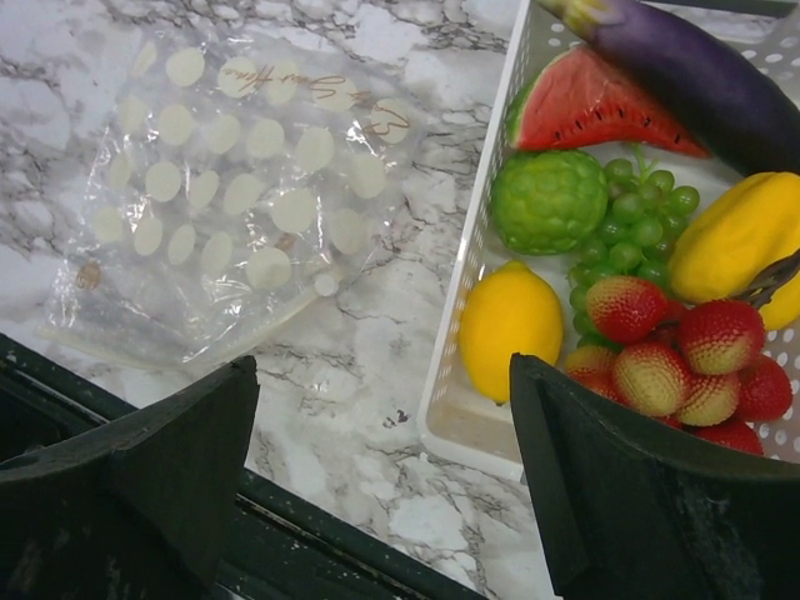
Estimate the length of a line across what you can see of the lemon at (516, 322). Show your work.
Physical size ≈ 7.1 cm
Endpoints: (464, 364), (554, 292)
Size in pixels = √((554 − 464)² + (364 − 292)²) = 115 px
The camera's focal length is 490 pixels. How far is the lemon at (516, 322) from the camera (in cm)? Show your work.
Depth = focal length × physical size ÷ size in pixels = 490 × 7.1 ÷ 115 = 30.3 cm
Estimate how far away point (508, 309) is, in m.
0.29
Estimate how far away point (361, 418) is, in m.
0.38
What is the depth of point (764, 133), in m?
0.28
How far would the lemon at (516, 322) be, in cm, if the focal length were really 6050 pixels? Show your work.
Depth = focal length × physical size ÷ size in pixels = 6050 × 7.1 ÷ 115 = 373.5 cm
